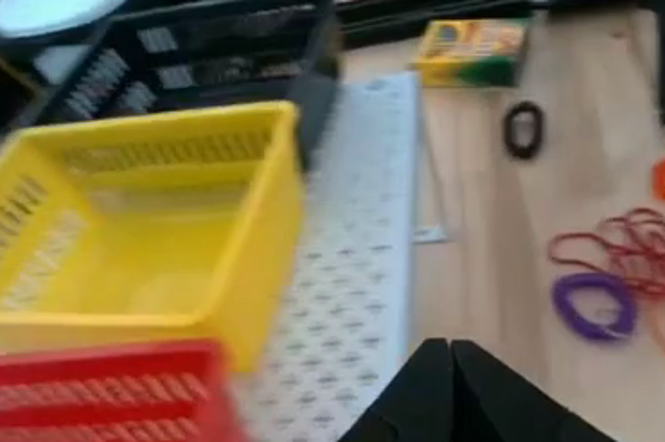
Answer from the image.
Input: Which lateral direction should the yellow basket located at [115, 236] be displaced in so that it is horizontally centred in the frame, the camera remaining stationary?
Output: Right
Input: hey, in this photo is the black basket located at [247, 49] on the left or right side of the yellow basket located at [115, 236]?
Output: Right
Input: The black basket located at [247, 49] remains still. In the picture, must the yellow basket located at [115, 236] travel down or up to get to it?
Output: Up
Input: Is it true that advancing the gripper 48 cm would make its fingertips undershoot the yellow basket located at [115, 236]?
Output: No
